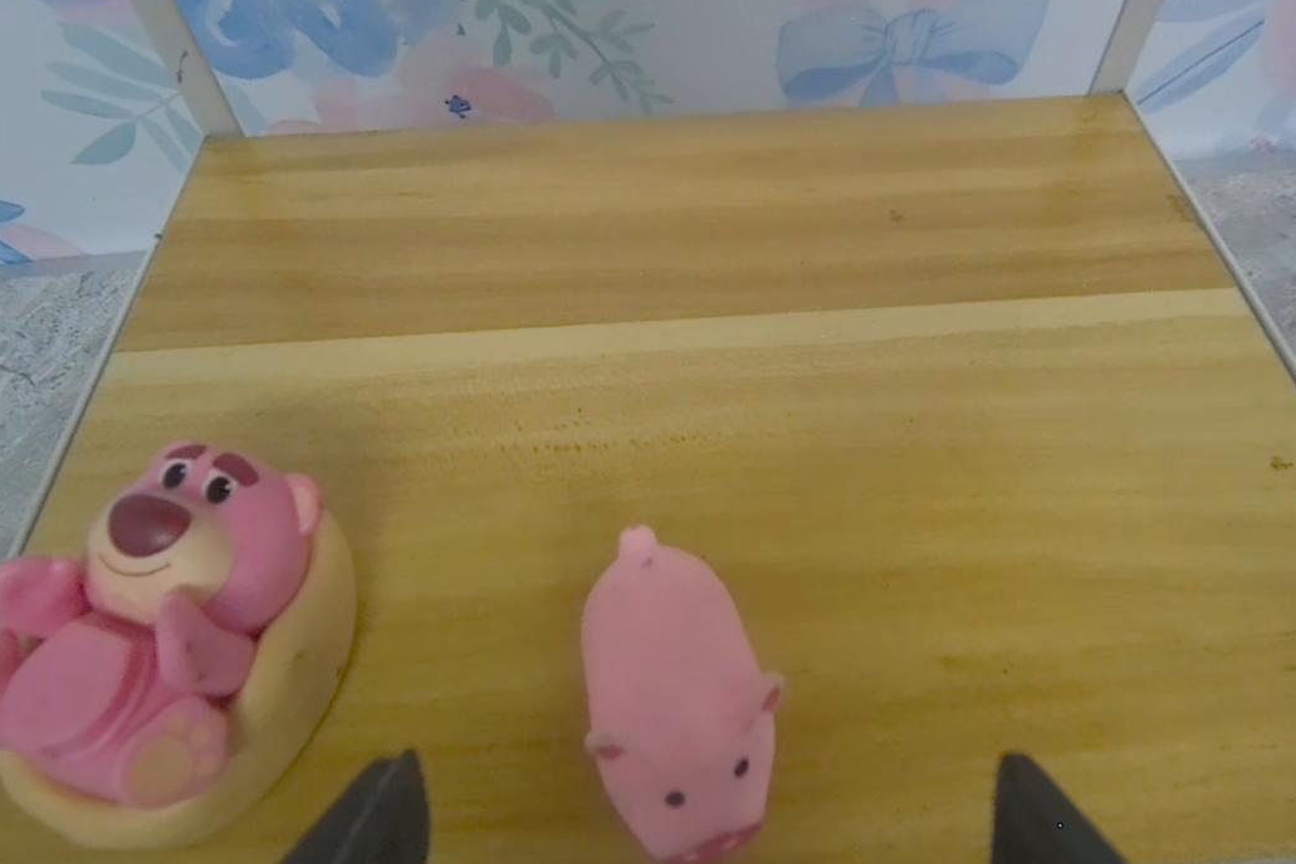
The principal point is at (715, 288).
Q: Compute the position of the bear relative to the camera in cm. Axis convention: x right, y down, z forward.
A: (-8.8, 5.0, 13.5)
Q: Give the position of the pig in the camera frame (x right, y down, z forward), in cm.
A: (-0.3, 5.9, 13.6)
